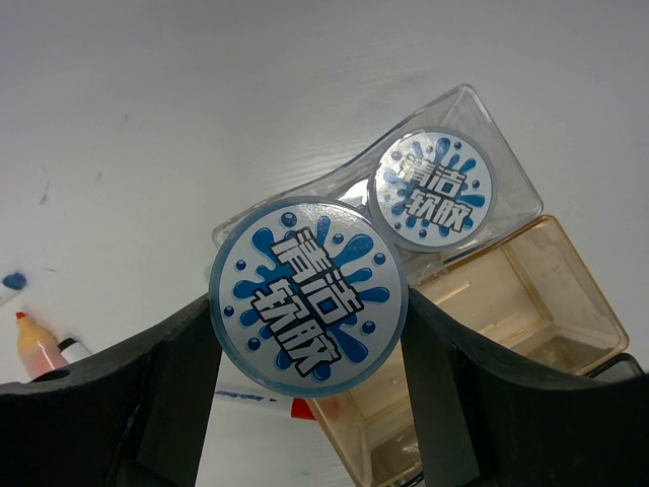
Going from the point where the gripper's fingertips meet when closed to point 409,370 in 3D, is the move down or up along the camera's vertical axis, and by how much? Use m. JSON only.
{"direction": "down", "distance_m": 0.021}

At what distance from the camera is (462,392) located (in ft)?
0.260

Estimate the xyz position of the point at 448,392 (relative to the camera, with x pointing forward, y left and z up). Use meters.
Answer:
(0.088, -0.027, -0.032)

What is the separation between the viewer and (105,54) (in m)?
0.285

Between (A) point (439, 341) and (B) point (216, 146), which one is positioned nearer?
(A) point (439, 341)

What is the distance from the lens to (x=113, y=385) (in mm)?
70

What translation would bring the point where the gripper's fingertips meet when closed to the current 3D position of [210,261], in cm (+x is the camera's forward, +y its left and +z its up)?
(12.7, 7.5, 0.9)

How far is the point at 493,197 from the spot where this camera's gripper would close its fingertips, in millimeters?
110

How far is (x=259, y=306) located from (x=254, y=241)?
2.1 cm

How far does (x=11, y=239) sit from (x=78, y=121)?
0.318 ft

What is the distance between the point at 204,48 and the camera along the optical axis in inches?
11.10

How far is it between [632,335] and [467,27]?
23.7cm

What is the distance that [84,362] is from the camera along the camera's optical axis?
0.085 metres

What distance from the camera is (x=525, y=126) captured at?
0.272 metres

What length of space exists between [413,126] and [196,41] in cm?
17.6

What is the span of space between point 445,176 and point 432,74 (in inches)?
4.47

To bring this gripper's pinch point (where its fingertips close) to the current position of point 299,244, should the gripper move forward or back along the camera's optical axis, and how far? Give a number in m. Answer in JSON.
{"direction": "back", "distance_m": 0.019}

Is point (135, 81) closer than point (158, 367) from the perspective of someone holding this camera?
No

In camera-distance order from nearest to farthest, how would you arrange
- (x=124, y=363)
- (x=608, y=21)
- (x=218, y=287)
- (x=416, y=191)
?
(x=124, y=363), (x=218, y=287), (x=416, y=191), (x=608, y=21)

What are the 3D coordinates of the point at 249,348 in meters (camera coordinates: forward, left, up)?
(0.126, 0.024, -0.032)

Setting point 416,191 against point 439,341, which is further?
point 416,191

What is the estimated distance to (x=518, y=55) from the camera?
0.274 meters

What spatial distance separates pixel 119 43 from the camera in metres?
0.284

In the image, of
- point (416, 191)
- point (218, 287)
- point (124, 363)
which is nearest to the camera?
point (124, 363)

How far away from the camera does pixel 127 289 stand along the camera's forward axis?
10.94 inches

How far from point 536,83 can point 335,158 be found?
0.486ft

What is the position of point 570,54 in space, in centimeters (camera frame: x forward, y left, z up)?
(27.3, -16.8, 13.2)
